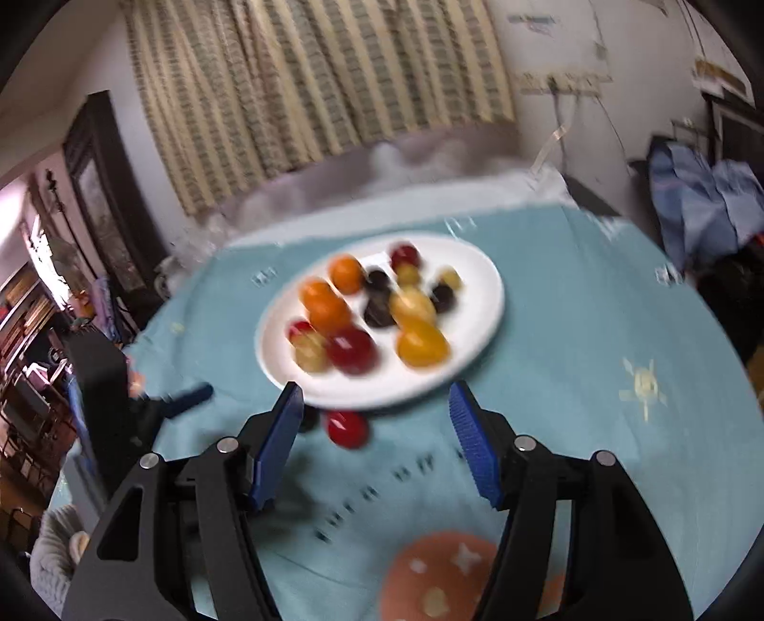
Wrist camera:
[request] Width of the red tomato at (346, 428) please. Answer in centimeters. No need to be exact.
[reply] ~3 centimeters
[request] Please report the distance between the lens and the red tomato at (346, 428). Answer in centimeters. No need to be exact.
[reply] ~20 centimeters
